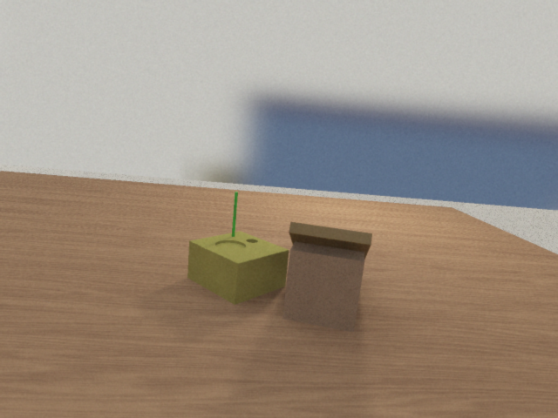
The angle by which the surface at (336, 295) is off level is 90°.
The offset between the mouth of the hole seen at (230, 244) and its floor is 4 mm.
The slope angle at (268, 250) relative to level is 1°.
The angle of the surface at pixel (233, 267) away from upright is 0°.
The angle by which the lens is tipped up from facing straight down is 77°.
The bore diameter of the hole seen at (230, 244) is 42 mm.
